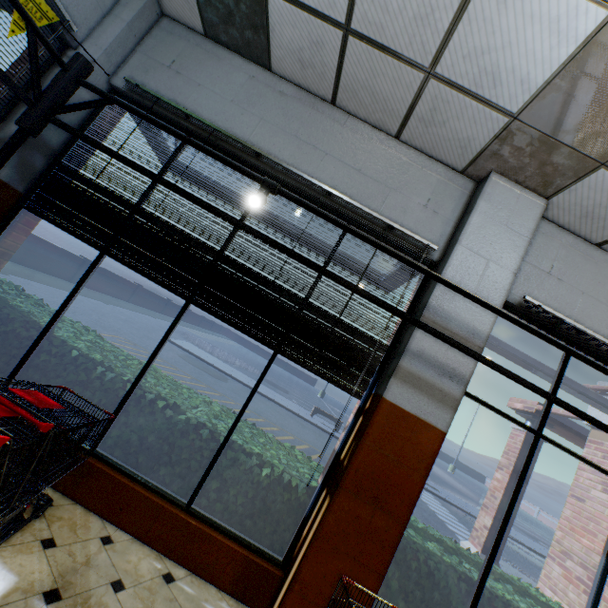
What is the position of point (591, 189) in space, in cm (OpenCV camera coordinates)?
(285, -114, 302)

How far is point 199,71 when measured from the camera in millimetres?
3682

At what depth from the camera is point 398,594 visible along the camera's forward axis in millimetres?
3027

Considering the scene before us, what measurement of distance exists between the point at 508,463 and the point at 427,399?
731 cm

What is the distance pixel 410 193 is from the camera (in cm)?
357

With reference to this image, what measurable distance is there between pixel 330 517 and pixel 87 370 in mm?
2834

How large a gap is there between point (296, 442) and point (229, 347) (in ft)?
87.3

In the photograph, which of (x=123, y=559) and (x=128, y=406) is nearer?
(x=123, y=559)

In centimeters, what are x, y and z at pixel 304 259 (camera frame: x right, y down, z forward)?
(0, -37, 254)

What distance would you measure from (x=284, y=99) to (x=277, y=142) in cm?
59

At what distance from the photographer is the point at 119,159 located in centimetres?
260

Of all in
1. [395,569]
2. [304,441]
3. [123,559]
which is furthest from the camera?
[304,441]

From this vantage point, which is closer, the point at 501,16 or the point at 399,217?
the point at 501,16

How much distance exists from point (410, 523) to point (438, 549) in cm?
42

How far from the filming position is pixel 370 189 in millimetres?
3545

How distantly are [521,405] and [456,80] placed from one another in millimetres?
8635

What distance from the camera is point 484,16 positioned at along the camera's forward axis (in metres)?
2.28

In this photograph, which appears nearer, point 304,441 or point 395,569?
point 395,569

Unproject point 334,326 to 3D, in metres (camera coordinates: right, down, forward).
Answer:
(0.32, 0.23, 3.11)

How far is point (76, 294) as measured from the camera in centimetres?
328

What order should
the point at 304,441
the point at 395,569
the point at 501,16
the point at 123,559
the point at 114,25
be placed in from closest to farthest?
the point at 501,16, the point at 123,559, the point at 395,569, the point at 114,25, the point at 304,441

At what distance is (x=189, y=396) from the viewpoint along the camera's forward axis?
380cm

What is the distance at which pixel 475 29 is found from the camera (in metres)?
2.37
